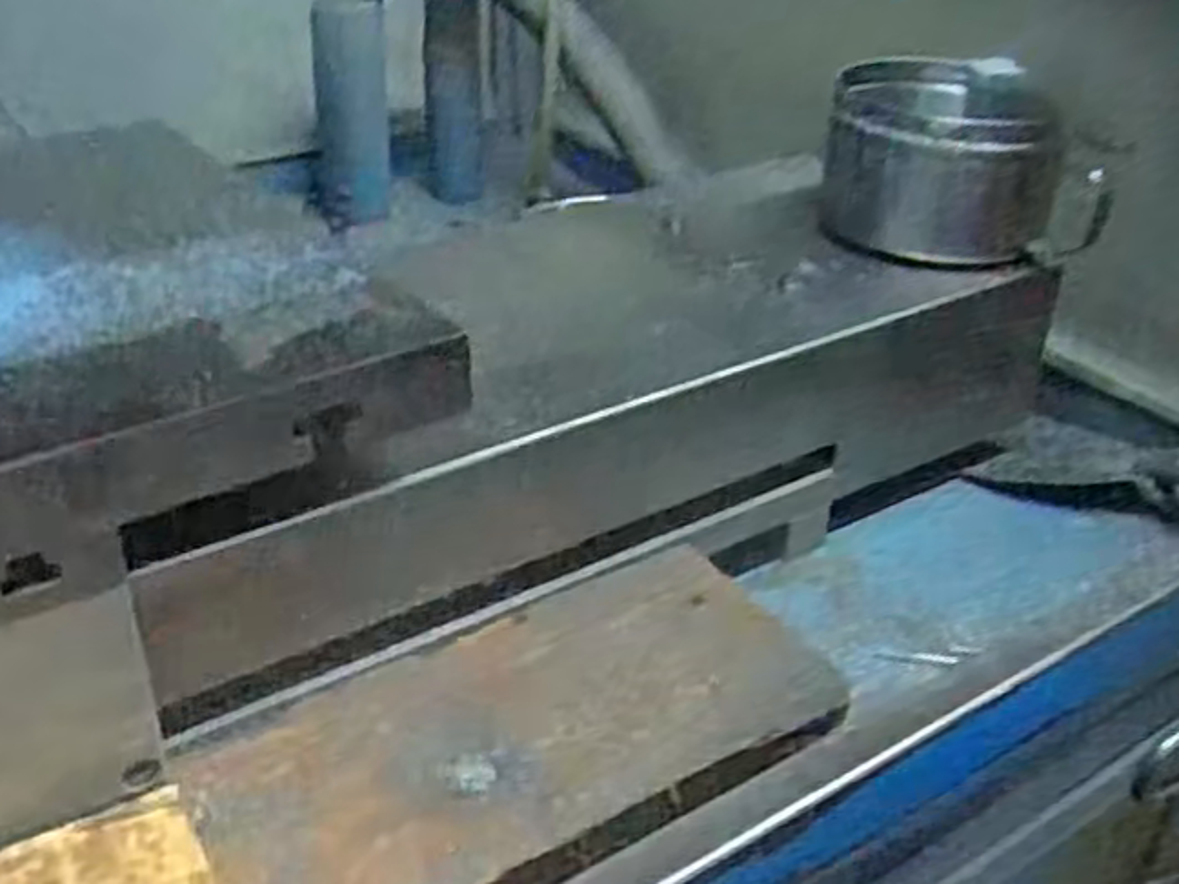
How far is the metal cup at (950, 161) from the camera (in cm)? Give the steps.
Edge pixels: (820, 190), (1113, 190)
True size ≈ 17.4 cm
Size in pixels = 1113 − 820 = 293 px
Focal length ≈ 1260 px
Distance from the camera = focal length × true size ÷ size in pixels = 1260 × 17.4 ÷ 293 = 74.8 cm
